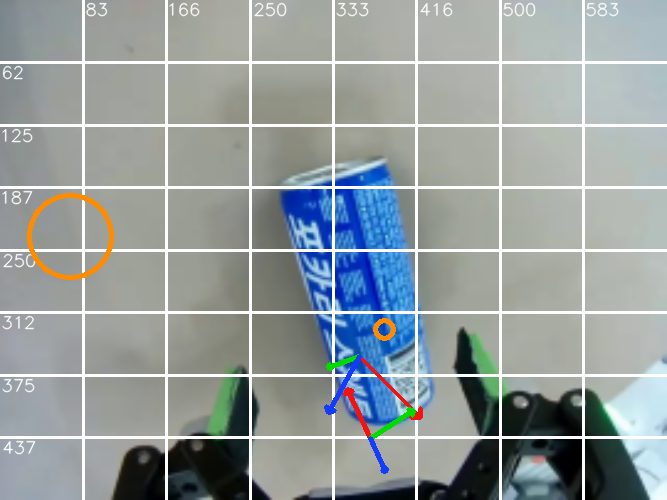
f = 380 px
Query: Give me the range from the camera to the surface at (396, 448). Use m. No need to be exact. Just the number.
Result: 0.25
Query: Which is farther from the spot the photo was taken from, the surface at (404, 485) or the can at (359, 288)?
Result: can at (359, 288)
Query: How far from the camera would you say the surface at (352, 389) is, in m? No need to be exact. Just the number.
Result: 0.18
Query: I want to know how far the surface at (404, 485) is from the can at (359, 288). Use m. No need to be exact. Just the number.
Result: 0.09
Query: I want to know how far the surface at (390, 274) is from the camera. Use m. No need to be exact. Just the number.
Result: 0.16
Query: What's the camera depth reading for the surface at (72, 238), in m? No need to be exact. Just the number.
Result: 0.18
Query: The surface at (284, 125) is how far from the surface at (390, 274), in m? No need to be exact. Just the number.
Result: 0.09
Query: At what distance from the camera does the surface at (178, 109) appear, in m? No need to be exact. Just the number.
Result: 0.17
